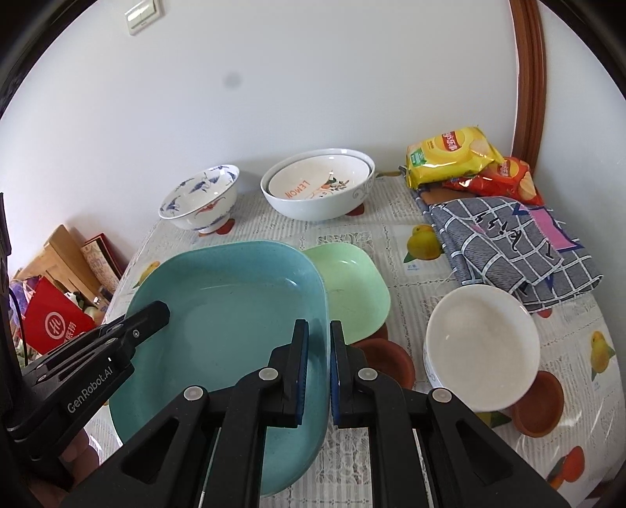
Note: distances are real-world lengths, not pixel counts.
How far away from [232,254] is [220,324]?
5.0cm

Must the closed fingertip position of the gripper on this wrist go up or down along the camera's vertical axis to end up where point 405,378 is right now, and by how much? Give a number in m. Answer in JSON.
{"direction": "down", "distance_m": 0.064}

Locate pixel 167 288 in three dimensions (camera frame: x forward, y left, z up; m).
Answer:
(0.160, 0.116, -0.017)

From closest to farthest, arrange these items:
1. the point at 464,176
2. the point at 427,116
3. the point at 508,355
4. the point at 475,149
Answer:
1. the point at 508,355
2. the point at 475,149
3. the point at 464,176
4. the point at 427,116

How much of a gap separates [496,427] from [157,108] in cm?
76.9

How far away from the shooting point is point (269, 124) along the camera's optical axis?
42.4cm

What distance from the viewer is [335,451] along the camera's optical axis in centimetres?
17.6

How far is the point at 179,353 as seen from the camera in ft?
0.465

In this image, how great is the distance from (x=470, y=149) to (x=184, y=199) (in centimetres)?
56.7

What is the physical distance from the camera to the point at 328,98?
1.274 feet

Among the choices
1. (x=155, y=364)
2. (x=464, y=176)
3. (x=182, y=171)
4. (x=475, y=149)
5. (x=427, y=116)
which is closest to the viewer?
(x=155, y=364)

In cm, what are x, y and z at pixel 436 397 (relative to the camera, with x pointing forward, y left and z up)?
(6.2, -3.8, -4.2)

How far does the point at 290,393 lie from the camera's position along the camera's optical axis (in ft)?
0.230

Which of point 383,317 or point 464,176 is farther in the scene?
point 464,176

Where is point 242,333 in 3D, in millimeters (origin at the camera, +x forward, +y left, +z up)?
(143, 48, -42)

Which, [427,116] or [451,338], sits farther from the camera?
[427,116]

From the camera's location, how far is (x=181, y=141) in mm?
427

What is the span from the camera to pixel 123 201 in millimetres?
513

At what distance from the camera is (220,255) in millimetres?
165

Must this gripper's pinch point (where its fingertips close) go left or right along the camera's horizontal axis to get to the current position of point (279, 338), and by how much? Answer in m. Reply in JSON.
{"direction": "left", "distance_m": 0.024}

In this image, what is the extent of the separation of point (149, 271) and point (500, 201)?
63.9 cm

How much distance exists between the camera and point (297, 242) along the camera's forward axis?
1.189 feet

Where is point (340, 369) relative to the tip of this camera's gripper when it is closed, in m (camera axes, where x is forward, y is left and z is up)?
(-0.048, -0.007, 0.000)

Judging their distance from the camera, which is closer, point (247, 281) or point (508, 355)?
point (247, 281)

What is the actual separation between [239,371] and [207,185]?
46.9 centimetres

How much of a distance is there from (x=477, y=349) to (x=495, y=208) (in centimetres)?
21.1

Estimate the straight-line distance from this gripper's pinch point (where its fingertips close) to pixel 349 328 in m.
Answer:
0.139
